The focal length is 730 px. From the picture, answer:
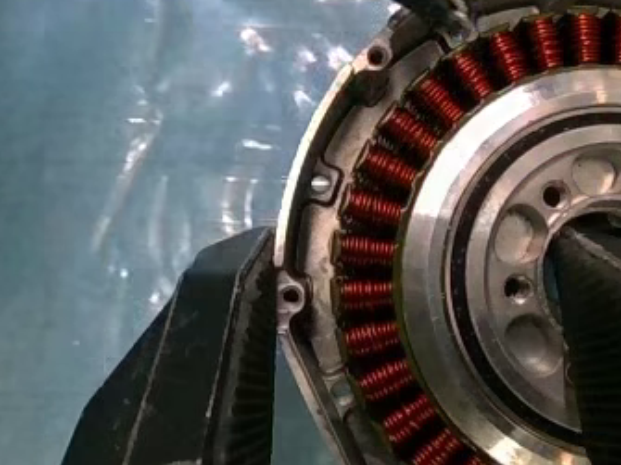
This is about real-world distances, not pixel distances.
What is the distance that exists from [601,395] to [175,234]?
7.7 centimetres

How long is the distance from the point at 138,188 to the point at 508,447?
0.078m

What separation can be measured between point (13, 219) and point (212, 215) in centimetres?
3.7

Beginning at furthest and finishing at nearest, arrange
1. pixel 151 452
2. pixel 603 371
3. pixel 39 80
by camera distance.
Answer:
pixel 39 80 → pixel 603 371 → pixel 151 452

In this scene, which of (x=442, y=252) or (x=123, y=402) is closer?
(x=123, y=402)

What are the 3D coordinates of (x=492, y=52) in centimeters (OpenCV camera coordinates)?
(2.7, -2.6, 10.5)

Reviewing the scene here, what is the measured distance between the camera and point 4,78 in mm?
142

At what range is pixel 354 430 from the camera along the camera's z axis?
0.340 feet

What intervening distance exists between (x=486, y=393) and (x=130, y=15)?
9.9 centimetres

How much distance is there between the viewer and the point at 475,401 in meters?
0.099

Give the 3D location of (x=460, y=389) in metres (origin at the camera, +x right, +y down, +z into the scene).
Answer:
(0.020, 0.021, 0.099)

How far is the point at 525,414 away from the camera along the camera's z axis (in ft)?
0.327

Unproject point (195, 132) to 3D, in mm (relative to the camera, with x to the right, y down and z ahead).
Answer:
(-22, -19, 138)

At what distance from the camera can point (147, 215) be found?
13.5cm

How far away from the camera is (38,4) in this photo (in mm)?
145

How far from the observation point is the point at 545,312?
102 millimetres

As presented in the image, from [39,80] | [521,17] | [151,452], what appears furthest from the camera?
[39,80]

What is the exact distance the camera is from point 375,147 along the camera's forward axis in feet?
0.352

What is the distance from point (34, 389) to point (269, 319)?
0.186 feet

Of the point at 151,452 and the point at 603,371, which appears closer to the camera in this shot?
the point at 151,452

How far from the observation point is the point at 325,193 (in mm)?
109

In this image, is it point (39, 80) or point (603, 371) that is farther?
point (39, 80)
